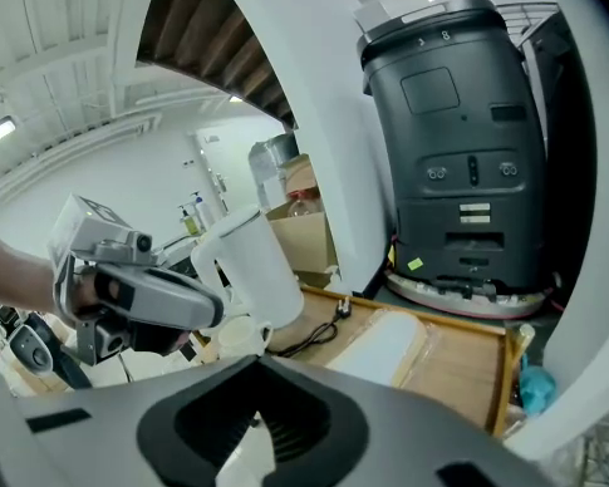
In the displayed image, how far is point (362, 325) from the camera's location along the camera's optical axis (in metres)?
0.346

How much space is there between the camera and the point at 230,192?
3176 mm

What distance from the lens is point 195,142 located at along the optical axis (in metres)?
2.725

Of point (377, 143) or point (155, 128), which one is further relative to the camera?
point (155, 128)

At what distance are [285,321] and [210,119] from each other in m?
3.814

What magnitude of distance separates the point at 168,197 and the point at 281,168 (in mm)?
2157

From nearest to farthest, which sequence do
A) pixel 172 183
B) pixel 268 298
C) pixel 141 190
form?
pixel 268 298 < pixel 141 190 < pixel 172 183

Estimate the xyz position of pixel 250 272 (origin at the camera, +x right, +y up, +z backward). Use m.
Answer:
(-0.103, -0.057, -0.352)

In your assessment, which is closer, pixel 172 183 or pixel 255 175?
pixel 255 175

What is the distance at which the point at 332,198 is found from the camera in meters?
0.723

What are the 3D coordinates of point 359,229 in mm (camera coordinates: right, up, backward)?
(227, 60, -791)

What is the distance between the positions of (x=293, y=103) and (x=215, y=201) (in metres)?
2.796

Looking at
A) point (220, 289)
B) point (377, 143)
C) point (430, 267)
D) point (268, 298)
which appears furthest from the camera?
point (377, 143)

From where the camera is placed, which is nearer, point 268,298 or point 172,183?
point 268,298

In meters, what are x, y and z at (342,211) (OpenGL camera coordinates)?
(0.141, 0.120, -0.722)

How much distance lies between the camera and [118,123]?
1564 millimetres

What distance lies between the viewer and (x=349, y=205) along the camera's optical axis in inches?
28.59

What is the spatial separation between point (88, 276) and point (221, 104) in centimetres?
399.8

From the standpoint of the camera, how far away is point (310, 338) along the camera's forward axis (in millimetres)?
345

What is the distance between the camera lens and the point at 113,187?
184.1 centimetres

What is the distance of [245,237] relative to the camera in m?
0.330

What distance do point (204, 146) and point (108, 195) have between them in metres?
1.741

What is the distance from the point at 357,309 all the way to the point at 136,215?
121.27 inches
